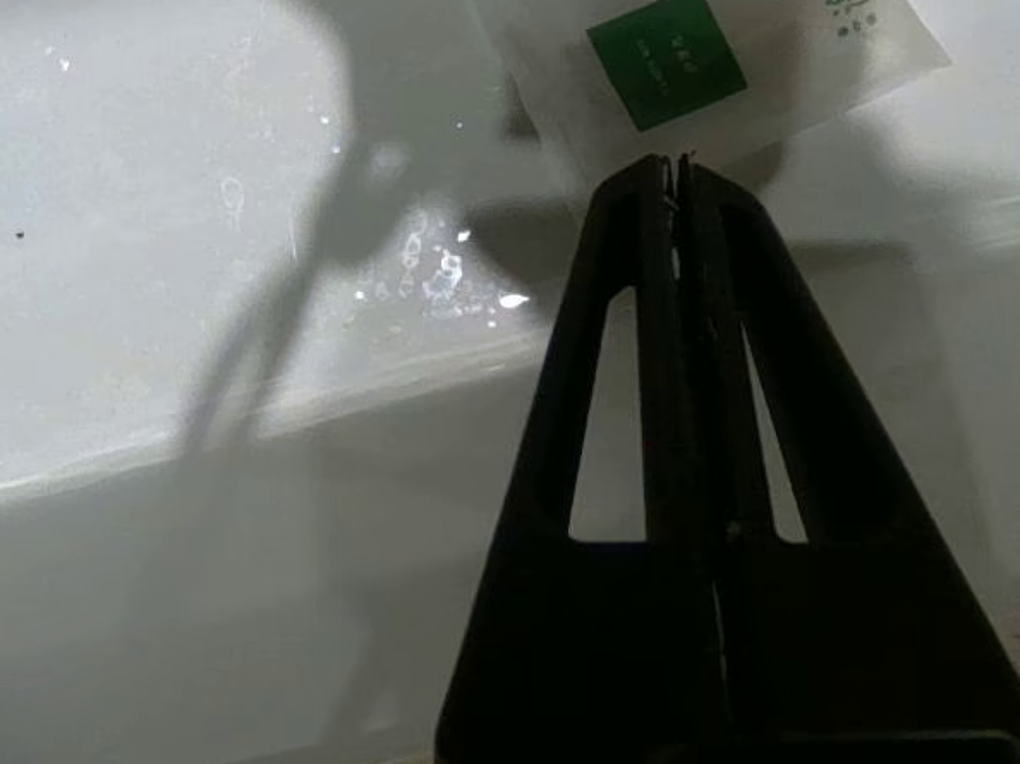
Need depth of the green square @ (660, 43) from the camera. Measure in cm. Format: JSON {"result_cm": 25.2}
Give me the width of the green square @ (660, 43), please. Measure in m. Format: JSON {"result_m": 0.027}
